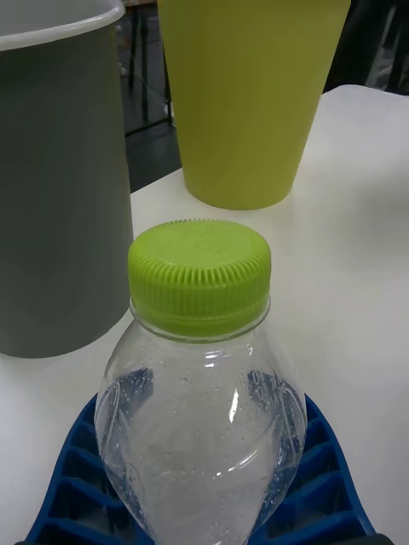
How far does the point at 329,174 lie from the point of view of this shot in centimeters?
Answer:
The point at 329,174 sits about 50.8 cm away.
Not the pixel distance, the real one: how far is the point at 336,153 from the point at 72,109 in centimeters?
Answer:
They're about 49.7 cm apart.
How far into the scene is the point at 72,109, counting from the camera in centimeters?
Answer:
About 16.7 cm from the camera.
How far off is the point at 232,48 from whoever took this picture in centimeters?
Answer:
Depth: 29.8 cm.
Kindly provide the distance between the point at 60,169 and the point at 232,48. (Unit: centimeters)
Answer:
About 21.4 cm, straight-line.
Estimate the distance between the camera and the point at 77,20. (Unit: centimeters)
Answer:
Depth: 24.2 cm.
Where along the depth axis is the point at 60,169, counting from the camera in centimeters?
Answer:
18.1 cm.
Are the camera and the point at 336,153 less than 90 cm apart? (yes/no)
Answer:
yes
